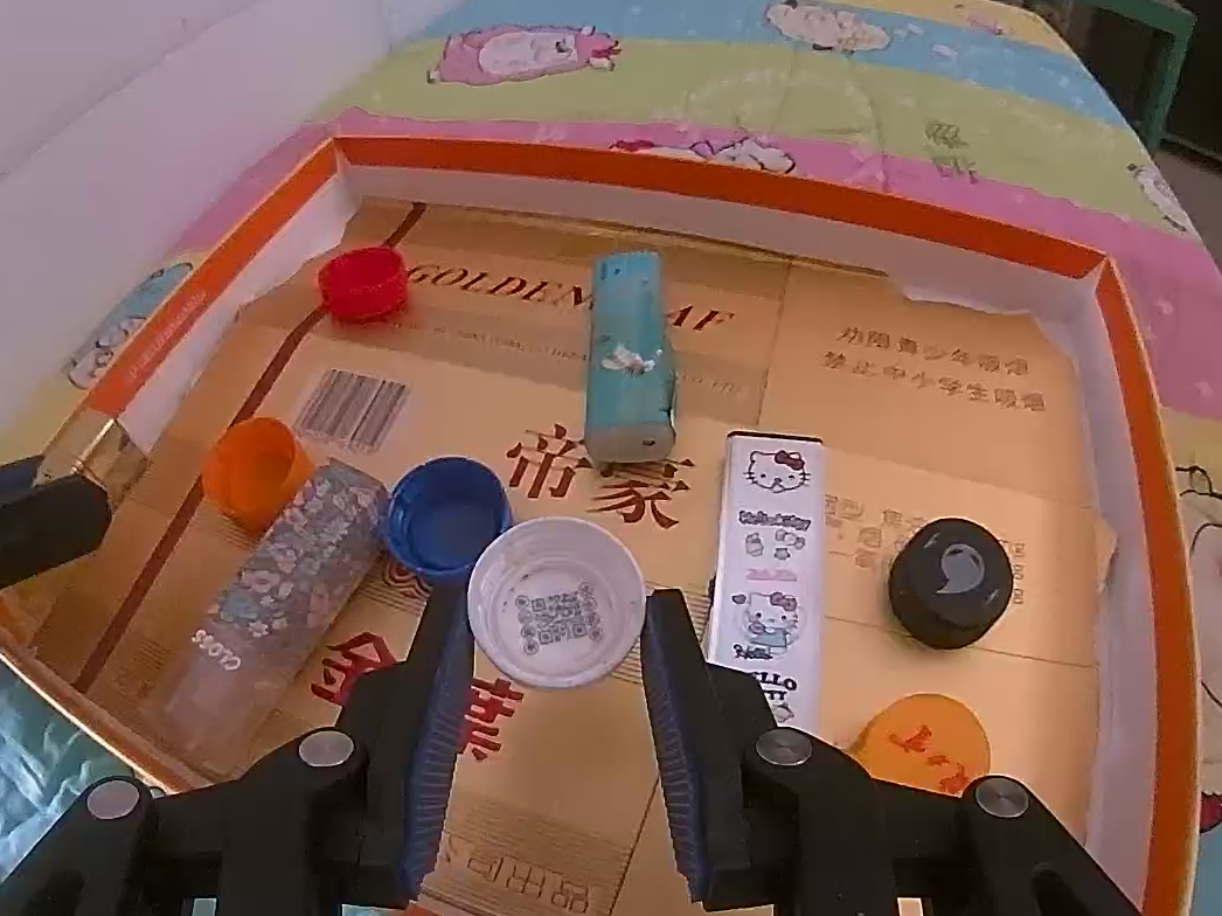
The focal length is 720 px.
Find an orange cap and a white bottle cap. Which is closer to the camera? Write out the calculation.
Orange cap: pixel (255, 472), depth ≈ 18.5 cm
White bottle cap: pixel (559, 601), depth ≈ 12.1 cm
Compare the depths: 12.1 < 18.5
Closer: white bottle cap
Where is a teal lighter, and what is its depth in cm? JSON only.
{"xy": [631, 355], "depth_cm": 19.2}
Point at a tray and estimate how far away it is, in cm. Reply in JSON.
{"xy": [693, 168], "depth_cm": 23.1}
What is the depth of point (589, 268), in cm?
24.6
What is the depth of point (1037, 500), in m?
0.166
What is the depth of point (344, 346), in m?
0.223
